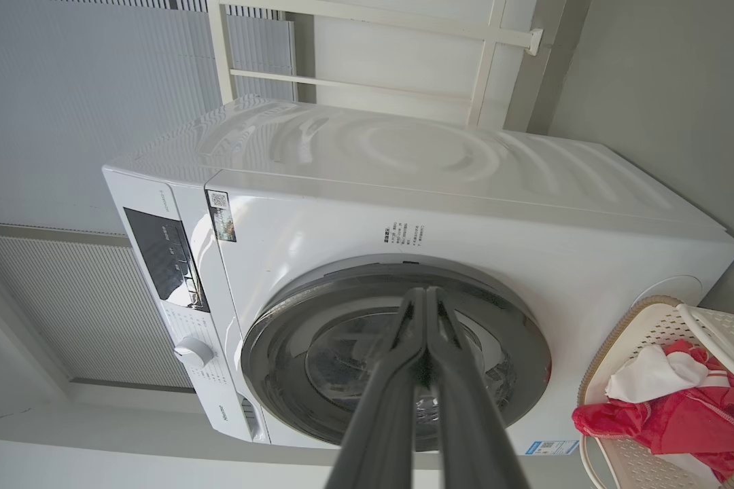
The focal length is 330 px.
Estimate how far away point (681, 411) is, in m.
0.465
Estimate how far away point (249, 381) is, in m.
0.494
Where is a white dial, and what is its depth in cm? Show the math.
Position in the image: (194, 352)
Endpoints: (181, 341), (205, 364)
Span in the image = sqrt((205 - 181)^2 + (364 - 341)^2) = 33 px
Real span ≈ 5.3 cm
Depth = focal length * real span / span in the image = 330 * 5.3 / 33 = 53.0 cm
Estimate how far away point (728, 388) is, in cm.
43.9
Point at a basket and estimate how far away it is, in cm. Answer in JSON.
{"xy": [716, 330], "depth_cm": 37.5}
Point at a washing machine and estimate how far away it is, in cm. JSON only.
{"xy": [305, 208], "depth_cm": 39.8}
